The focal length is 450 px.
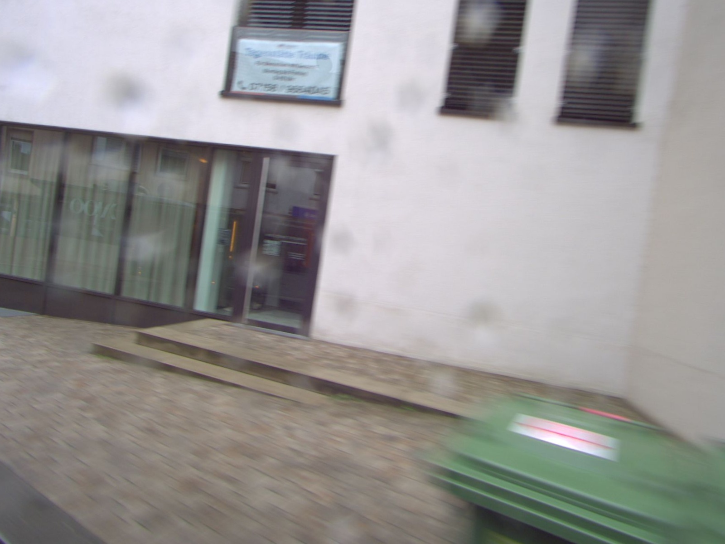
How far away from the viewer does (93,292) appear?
805 centimetres

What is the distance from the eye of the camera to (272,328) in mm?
7044

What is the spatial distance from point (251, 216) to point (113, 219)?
2.94 meters

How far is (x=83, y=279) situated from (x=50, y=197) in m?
1.66

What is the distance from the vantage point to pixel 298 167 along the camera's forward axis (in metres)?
7.16

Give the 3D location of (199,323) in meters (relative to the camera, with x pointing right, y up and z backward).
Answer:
(-2.49, -0.75, -6.77)

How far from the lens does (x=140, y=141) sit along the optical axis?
779cm

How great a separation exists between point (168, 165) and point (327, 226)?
3.35 meters

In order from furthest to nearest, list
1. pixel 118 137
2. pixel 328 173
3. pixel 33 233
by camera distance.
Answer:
pixel 33 233
pixel 118 137
pixel 328 173

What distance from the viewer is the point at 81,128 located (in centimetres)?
778

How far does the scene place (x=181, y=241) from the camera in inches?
311

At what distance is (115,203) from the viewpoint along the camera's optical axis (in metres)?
8.16

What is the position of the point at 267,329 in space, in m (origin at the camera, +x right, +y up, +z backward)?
(-1.52, -0.88, -7.06)

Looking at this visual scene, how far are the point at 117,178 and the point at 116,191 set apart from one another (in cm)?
23

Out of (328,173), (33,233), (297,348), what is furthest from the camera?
(33,233)

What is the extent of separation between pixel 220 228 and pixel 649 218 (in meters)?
6.47

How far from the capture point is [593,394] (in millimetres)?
5953

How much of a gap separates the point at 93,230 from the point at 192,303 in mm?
2668

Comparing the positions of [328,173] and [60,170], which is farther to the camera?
[60,170]

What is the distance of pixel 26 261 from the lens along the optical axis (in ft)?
28.3

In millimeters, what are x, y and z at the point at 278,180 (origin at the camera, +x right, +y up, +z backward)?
(-1992, 2081, -10639)

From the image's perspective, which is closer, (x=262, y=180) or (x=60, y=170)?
(x=262, y=180)
